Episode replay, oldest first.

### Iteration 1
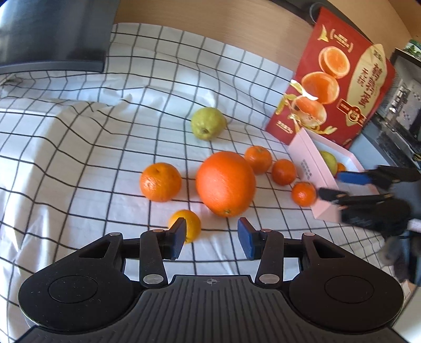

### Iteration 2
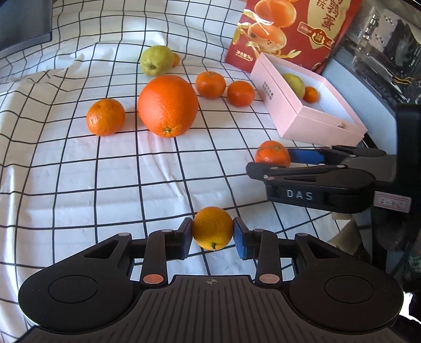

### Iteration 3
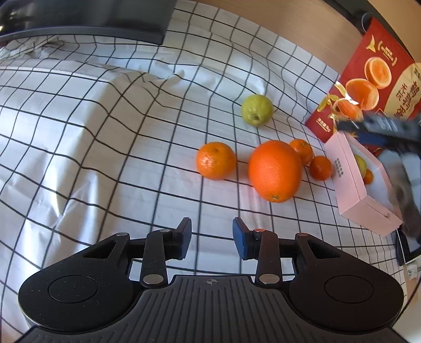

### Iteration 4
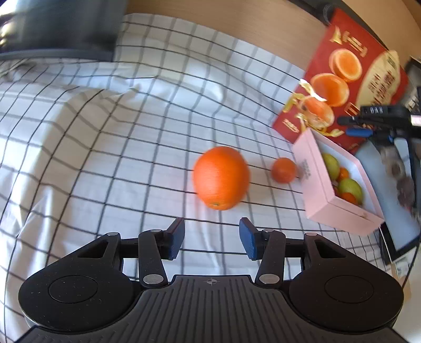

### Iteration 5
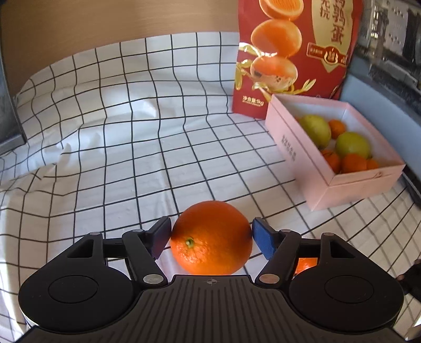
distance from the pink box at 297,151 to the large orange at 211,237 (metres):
0.196
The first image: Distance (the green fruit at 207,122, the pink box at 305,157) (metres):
0.208
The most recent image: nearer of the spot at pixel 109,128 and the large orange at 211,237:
large orange at 211,237
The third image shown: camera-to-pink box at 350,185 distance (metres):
0.293
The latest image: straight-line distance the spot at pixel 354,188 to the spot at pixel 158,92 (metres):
0.335
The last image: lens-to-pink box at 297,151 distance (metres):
0.255
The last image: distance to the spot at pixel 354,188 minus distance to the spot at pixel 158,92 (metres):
-0.099
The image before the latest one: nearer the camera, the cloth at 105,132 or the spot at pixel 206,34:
cloth at 105,132
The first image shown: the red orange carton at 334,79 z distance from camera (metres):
0.330
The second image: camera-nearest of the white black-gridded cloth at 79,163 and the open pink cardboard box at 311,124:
white black-gridded cloth
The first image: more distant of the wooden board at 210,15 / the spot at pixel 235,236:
wooden board at 210,15
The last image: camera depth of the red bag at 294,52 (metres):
0.270
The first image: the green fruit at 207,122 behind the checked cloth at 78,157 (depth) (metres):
0.088
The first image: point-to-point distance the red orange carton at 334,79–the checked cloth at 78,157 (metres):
0.498
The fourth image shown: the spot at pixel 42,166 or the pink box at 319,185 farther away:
pink box at 319,185
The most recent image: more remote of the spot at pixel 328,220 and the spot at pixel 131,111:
spot at pixel 131,111
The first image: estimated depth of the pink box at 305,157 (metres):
0.361
